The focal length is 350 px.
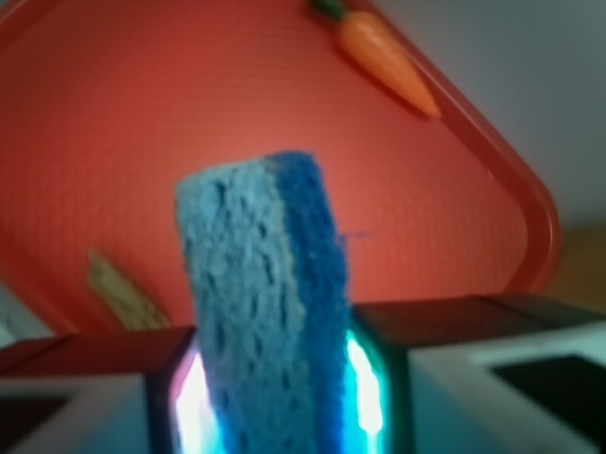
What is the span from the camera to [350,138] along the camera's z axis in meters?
0.277

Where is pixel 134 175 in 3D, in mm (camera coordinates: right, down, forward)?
(-117, -36, 232)

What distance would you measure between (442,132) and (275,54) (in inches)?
6.04

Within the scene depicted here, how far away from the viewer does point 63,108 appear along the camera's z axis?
0.223 metres

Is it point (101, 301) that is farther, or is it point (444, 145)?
point (444, 145)

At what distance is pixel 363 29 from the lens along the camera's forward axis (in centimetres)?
27.2

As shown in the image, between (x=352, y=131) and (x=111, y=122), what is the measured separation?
0.180 metres

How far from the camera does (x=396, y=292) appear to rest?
0.895 feet

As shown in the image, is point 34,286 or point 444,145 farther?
point 444,145

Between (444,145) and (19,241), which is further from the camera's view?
(444,145)

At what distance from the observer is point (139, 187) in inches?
9.13

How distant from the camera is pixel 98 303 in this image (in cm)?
21.1

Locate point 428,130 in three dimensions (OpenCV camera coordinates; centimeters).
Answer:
(10.6, -8.2, 29.6)

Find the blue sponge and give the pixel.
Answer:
[264, 321]

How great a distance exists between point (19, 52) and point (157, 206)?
0.152m

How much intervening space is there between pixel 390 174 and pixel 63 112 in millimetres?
248

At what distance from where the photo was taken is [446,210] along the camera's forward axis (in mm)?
293

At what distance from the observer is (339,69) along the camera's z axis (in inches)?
11.03
